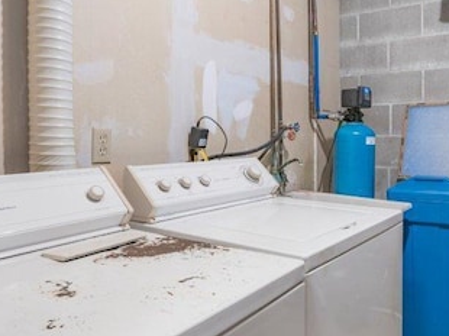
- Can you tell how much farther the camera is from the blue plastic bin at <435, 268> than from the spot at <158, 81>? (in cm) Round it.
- ~47 centimetres
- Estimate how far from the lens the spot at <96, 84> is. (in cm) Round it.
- ~153 centimetres
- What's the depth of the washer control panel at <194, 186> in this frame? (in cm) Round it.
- ~157 centimetres
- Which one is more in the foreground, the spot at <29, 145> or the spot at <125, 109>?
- the spot at <29, 145>
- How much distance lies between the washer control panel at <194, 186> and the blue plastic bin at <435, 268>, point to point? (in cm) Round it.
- ~128 centimetres
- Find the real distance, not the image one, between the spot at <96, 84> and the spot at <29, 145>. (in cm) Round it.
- ~29 centimetres
